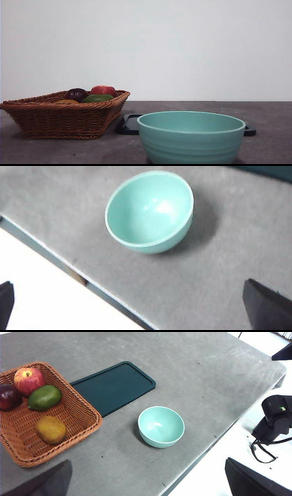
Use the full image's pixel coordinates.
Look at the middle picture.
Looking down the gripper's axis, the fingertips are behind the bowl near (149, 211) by 12.8 inches.
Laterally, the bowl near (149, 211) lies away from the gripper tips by 1.2 inches right.
